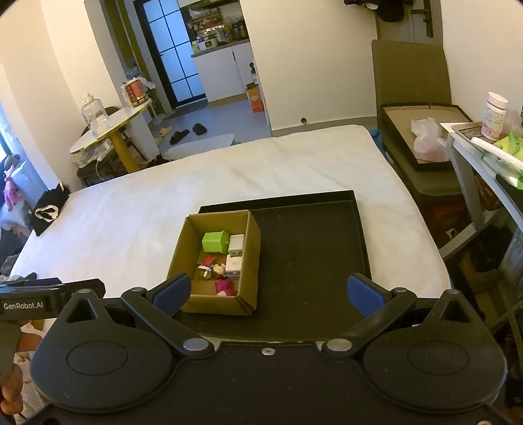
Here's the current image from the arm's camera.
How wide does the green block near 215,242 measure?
61 millimeters

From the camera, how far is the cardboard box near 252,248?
477 millimeters

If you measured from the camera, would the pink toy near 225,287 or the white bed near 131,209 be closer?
the pink toy

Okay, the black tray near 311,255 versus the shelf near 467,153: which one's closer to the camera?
the shelf

